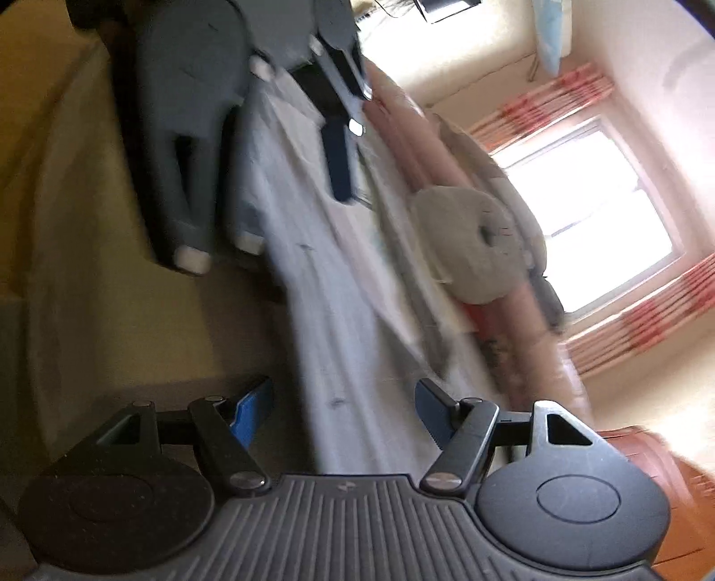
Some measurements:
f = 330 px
viewer distance to the surface at column 564, row 515 (cm): 4.1
range to the surface at column 606, row 298 (cm): 200.8
the surface at column 395, row 138 z-depth (cm): 101.5
